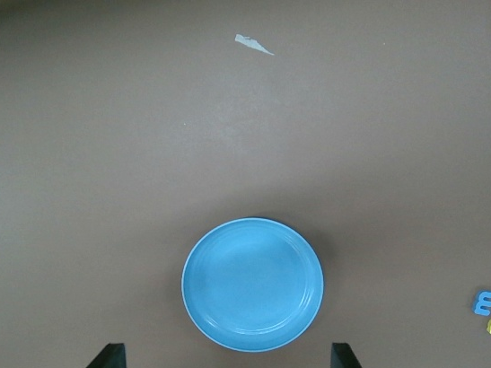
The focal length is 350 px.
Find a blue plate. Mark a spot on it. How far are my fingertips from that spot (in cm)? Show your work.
Where the fingertips would meet: pixel (229, 350), depth ≈ 16.4 cm
Blue plate: pixel (251, 286), depth ≈ 50.4 cm
Forward = object depth - fingertip depth = 50.4 - 16.4 = 34.0 cm
Right of the fingertips ≈ 1.1 cm
Down from the fingertips ≈ 3.5 cm
Distance = √(forward² + right² + down²) = √(34.0² + 1.1² + 3.5²) = 34.2 cm
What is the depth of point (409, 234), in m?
0.50
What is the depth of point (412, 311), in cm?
51.6
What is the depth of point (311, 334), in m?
0.52
